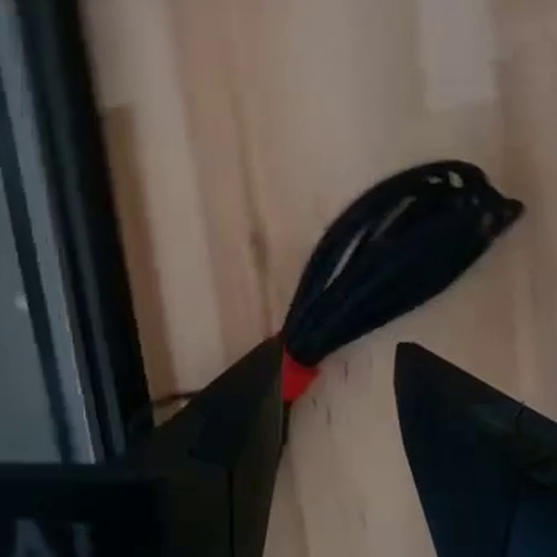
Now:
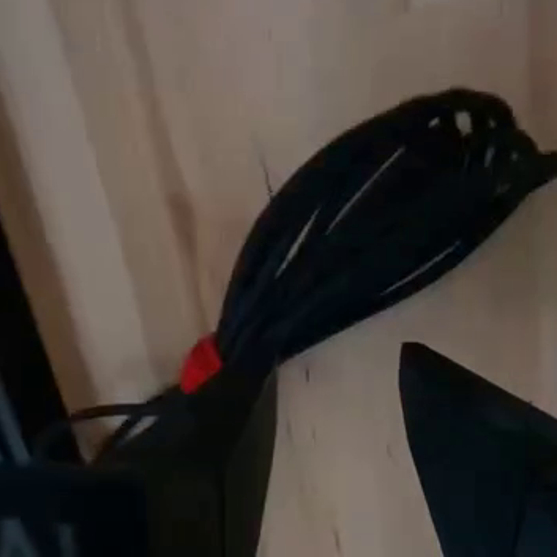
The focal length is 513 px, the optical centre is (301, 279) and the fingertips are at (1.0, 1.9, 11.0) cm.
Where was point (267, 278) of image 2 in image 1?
[317, 292]
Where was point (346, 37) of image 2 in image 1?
[380, 124]
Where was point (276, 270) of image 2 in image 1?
[324, 285]
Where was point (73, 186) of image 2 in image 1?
[180, 221]
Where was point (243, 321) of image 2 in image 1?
[300, 325]
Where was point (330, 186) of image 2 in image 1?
[365, 219]
